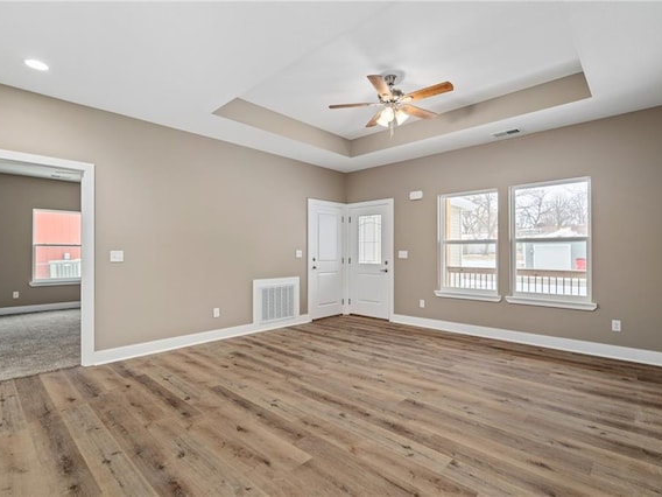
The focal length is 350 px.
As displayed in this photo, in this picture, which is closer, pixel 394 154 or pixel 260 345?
pixel 260 345

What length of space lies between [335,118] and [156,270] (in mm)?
3027

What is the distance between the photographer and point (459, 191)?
208 inches

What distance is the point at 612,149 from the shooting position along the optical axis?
13.1 feet

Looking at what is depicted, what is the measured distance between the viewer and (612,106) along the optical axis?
373 cm

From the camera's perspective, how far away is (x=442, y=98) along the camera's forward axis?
4223mm

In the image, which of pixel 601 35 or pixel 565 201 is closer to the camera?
pixel 601 35

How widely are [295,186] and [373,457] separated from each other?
4.60 metres

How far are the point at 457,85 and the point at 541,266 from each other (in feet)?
8.27

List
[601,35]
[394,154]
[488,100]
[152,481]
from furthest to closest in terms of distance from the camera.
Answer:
[394,154]
[488,100]
[601,35]
[152,481]

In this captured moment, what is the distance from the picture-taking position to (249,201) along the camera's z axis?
5.37 meters

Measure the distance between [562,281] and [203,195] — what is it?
4.78 meters

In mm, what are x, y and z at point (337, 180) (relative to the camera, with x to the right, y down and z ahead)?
(128, -1297, 6741)

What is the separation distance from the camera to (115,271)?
13.3 feet

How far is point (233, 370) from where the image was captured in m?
3.68

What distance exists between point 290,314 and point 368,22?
4.29m

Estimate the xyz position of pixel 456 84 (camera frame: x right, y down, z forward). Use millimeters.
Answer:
(1383, -1804, 3874)

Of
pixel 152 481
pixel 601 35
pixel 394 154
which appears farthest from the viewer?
pixel 394 154

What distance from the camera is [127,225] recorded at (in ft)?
13.7

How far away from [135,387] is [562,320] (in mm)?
4745

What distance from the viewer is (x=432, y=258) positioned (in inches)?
220

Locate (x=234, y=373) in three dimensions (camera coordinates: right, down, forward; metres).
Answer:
(-0.96, 1.25, 3.57)

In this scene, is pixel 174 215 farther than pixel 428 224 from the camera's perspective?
No
